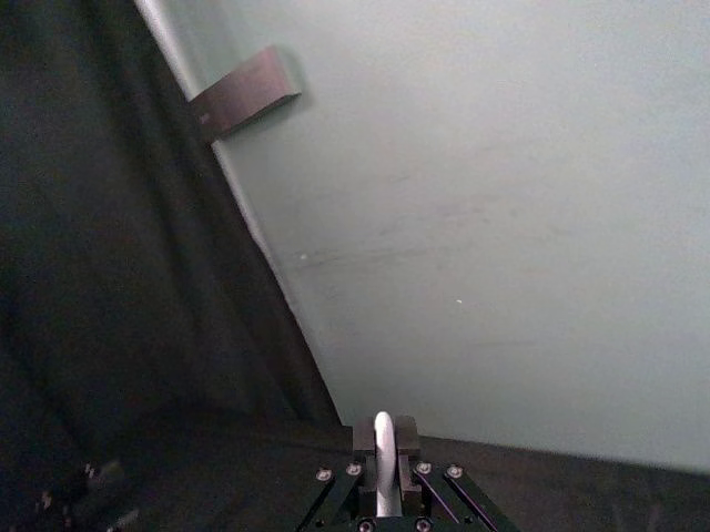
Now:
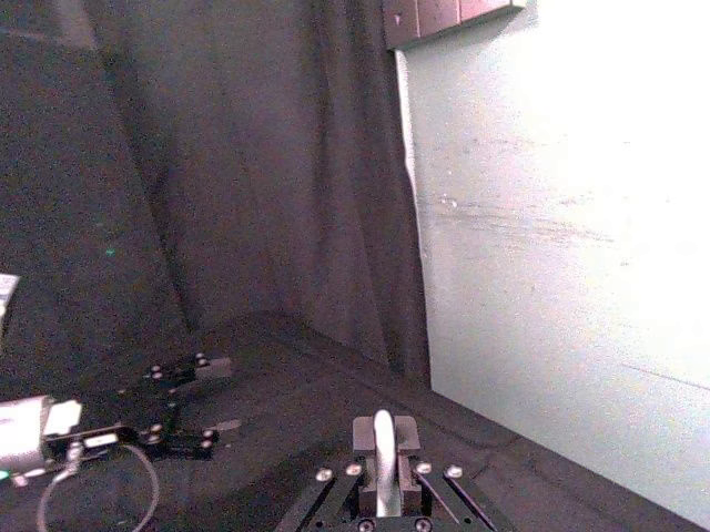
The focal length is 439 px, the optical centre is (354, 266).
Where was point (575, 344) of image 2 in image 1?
[431, 342]
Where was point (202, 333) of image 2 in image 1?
[97, 450]
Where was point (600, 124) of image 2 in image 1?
[385, 168]
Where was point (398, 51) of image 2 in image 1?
[216, 142]
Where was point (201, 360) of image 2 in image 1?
[90, 473]
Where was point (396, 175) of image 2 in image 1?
[246, 245]
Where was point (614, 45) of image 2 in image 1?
[372, 110]
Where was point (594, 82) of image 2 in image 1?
[369, 138]
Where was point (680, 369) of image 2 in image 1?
[504, 335]
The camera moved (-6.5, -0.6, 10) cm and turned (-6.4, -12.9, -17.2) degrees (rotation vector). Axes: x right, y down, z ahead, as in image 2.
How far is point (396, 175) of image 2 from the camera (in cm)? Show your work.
In image 1: (246, 245)
Lens distortion: small
Corrected for the turn = (246, 245) rotated by (6.4, 12.9, 17.2) degrees = (363, 181)
Disparity in x = 363 - 396 = -33 px
Pixels from centre = 363 - 354 = 9 px
Depth = (focal length · move right - pixels from centre · move ahead) / disparity = (439 · (-6.5) - 9 · 10) / (-33) = (-2853.5 - 90) / (-33) = -2943.5 / (-33) = 89.2 cm
